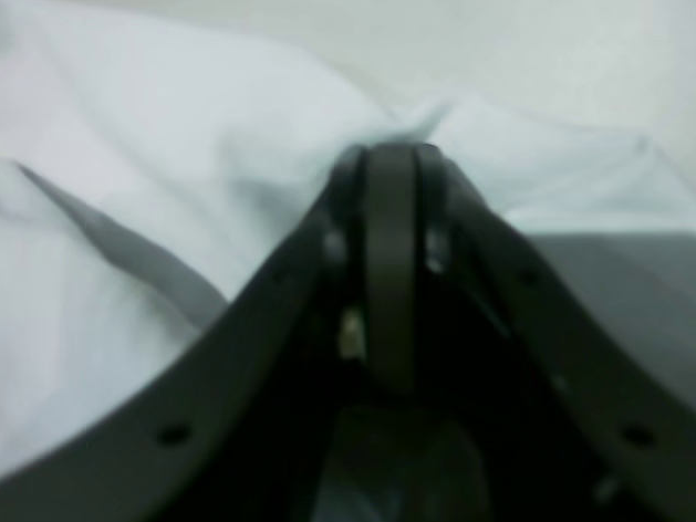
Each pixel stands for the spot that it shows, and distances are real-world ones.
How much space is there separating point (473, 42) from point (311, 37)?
3.4 centimetres

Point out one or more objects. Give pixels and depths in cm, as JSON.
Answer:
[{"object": "t-shirt", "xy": [9, 187], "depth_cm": 15.2}]

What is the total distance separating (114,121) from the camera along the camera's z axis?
5.82 inches

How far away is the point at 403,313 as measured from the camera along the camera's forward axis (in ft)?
0.318

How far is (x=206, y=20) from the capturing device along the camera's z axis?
0.443 ft

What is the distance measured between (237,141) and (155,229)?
0.026 meters

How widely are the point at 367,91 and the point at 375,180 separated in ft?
0.099

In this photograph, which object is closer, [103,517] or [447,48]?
[103,517]

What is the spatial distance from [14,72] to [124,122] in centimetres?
3.2

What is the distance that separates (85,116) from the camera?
0.150 m

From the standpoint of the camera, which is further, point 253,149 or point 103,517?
point 253,149

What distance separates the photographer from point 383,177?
102mm

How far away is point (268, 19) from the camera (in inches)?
5.11

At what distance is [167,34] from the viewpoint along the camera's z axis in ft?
0.455

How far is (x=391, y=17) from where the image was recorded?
12.0cm

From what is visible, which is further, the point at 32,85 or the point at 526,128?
the point at 32,85

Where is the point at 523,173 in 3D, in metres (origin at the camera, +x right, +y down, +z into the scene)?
(0.034, -0.017, 0.114)

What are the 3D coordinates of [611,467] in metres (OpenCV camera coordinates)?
(0.024, 0.019, 0.053)
